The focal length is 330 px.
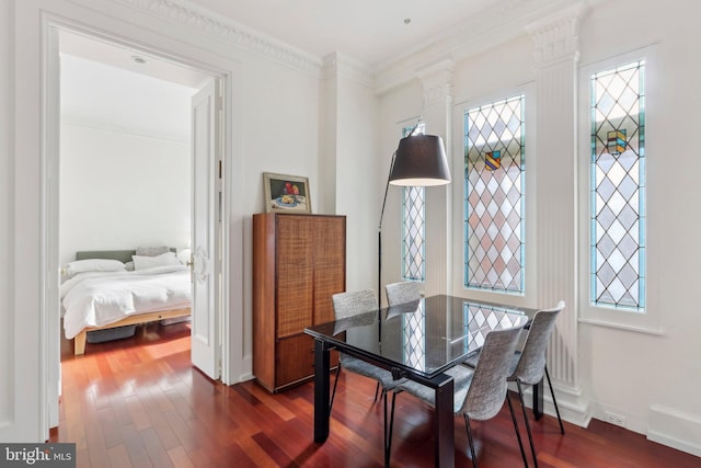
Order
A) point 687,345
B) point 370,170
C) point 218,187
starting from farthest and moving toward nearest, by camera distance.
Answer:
point 370,170
point 218,187
point 687,345

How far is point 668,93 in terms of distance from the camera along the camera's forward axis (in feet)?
6.66

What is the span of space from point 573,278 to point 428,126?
70.8 inches

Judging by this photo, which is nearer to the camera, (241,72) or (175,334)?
(241,72)

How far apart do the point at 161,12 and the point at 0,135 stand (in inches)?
53.6

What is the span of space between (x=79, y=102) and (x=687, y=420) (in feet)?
22.6

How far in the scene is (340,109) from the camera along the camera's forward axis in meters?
3.44

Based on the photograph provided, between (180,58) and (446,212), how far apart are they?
2.54 meters

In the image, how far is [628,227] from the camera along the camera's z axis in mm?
2189

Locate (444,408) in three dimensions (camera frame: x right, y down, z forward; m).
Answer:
(0.41, 0.77, 1.47)

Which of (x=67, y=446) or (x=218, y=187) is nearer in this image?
(x=67, y=446)

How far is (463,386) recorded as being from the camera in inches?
73.2

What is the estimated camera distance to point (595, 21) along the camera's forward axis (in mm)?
2307

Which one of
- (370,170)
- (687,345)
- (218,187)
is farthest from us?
(370,170)

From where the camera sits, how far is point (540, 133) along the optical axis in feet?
8.15

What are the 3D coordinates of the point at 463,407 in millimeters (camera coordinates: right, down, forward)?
(533, 813, 1562)

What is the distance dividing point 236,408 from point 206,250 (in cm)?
137

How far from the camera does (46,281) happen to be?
82.4 inches

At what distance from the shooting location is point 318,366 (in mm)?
2061

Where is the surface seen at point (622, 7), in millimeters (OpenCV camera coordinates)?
(1797, -1496, 2195)

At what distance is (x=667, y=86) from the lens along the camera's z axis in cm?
204

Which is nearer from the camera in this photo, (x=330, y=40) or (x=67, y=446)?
(x=67, y=446)

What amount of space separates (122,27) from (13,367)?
2.29 meters
